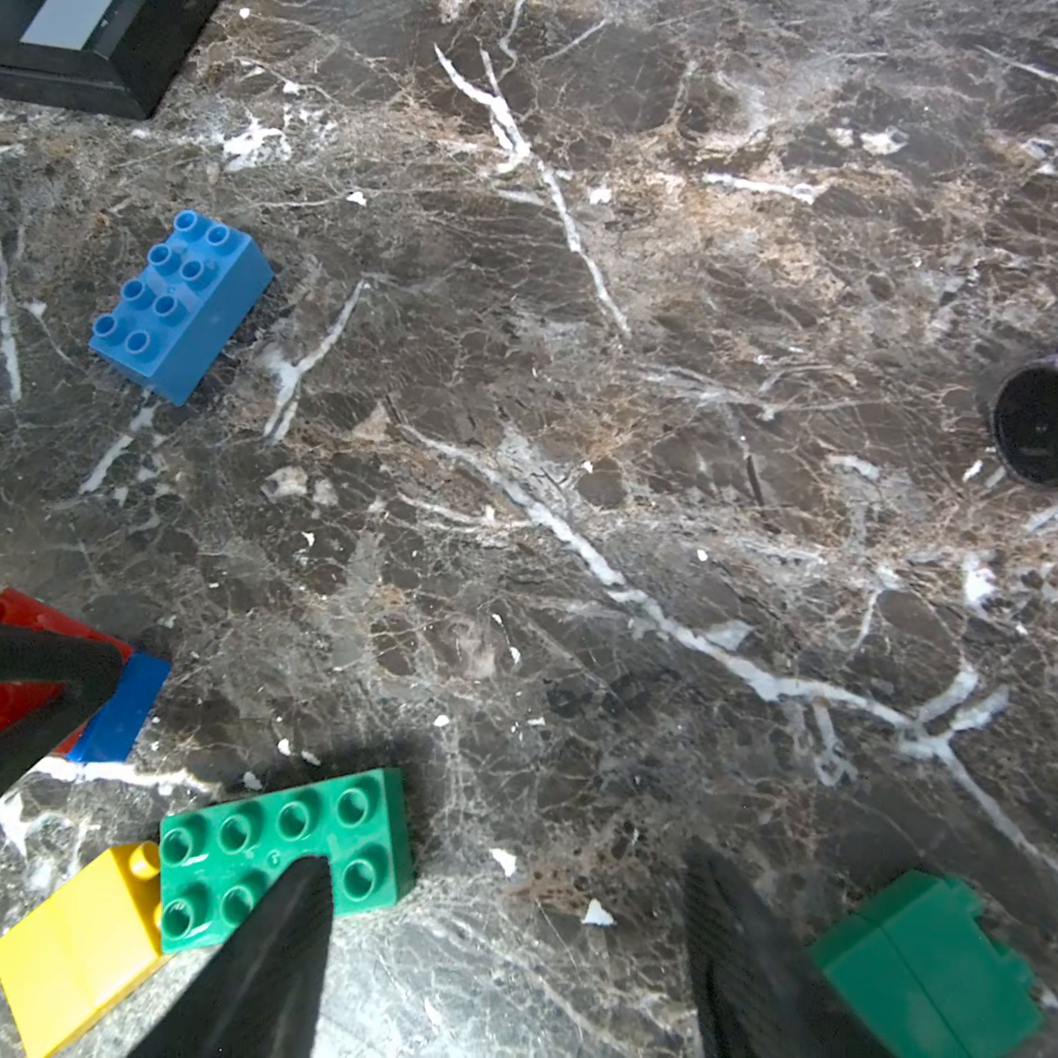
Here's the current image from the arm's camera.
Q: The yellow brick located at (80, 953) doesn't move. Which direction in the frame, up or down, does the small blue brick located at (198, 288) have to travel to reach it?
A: down
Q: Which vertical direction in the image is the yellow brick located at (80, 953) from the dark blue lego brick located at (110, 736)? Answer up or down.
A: down
